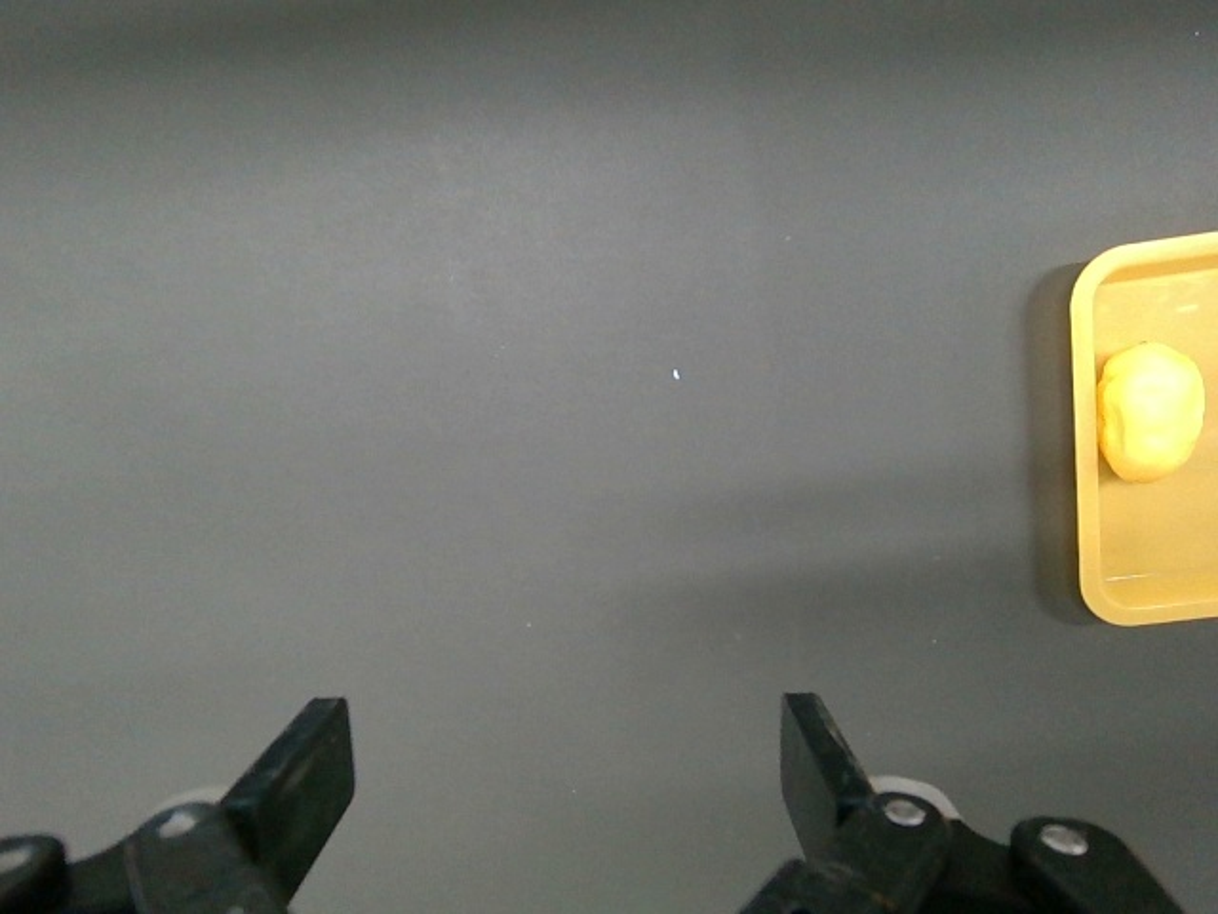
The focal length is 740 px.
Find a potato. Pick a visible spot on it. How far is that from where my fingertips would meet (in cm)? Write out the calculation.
Where the fingertips would meet: pixel (568, 744), depth ≈ 16.4 cm
Potato: pixel (1150, 412), depth ≈ 46.6 cm
Forward = object depth - fingertip depth = 46.6 - 16.4 = 30.2 cm
Right of the fingertips ≈ 35.2 cm
Down from the fingertips ≈ -9.6 cm
Straight-line distance = √(forward² + right² + down²) = √(30.2² + 35.2² + (-9.6)²) = 47.4 cm
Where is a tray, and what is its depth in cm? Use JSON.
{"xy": [1089, 476], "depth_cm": 50.3}
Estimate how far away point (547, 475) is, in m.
0.54
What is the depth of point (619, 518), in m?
0.55
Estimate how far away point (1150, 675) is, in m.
0.55
